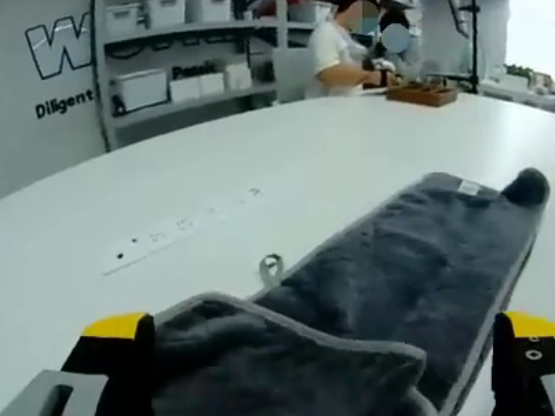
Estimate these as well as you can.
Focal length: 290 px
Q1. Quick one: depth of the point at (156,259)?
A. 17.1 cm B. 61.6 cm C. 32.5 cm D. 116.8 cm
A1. C

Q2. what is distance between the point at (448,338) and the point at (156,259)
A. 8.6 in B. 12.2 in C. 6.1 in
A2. B

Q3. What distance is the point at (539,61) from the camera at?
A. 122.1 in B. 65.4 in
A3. A

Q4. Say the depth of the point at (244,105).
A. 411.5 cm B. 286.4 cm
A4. B

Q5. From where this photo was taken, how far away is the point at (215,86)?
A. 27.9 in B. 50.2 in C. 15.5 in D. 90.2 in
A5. D

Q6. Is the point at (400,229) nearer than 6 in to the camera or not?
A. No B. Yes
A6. A

